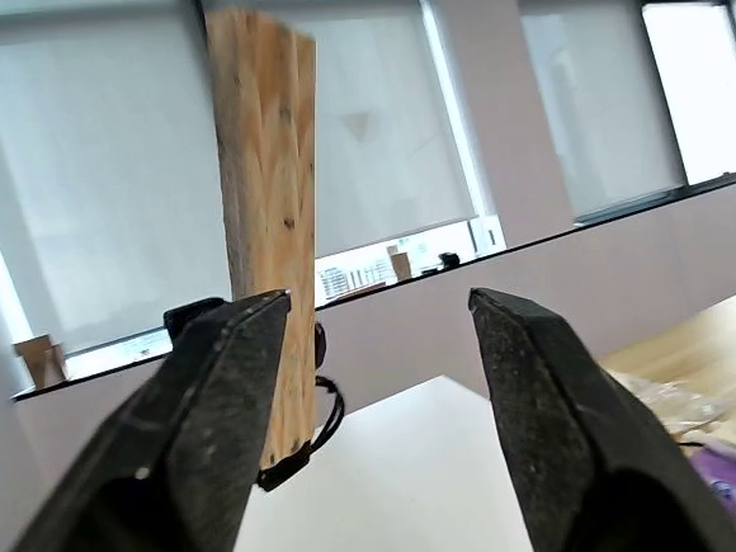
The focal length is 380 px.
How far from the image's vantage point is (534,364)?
64 mm

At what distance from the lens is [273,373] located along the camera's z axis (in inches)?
3.53

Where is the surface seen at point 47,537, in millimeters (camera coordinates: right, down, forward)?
(-39, 32, 45)

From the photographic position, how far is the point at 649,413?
57 mm

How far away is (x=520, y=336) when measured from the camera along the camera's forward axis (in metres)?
0.07

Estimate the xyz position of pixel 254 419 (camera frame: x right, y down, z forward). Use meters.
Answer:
(-0.023, 0.029, 0.077)

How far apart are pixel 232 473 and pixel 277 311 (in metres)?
0.04

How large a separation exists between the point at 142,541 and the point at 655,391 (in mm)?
978

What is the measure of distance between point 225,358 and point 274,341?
0.081 feet

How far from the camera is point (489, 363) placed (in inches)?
3.48

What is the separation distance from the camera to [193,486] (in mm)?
60

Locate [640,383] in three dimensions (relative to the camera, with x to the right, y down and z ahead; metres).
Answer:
(0.585, 0.233, 0.815)

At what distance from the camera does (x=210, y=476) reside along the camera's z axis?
0.209ft

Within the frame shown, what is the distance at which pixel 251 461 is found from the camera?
0.08 m

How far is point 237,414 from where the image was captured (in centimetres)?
7.1

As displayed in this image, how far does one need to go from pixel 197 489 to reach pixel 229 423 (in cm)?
1.1
